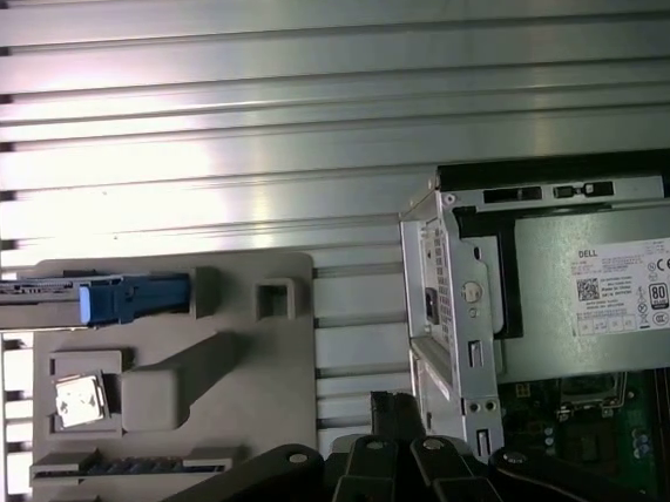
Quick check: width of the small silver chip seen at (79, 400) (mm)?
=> Approx. 34 mm.
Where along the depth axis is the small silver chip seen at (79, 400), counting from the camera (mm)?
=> Approx. 342 mm.
